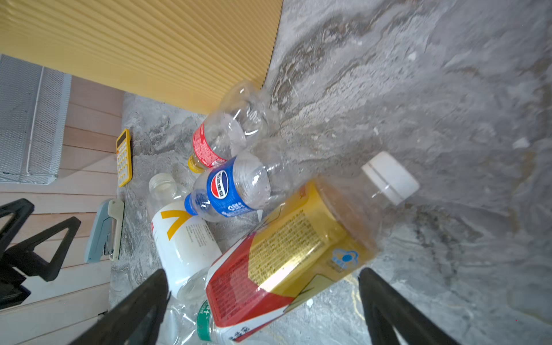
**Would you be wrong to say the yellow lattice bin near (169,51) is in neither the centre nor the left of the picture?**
yes

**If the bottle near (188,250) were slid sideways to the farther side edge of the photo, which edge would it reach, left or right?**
right

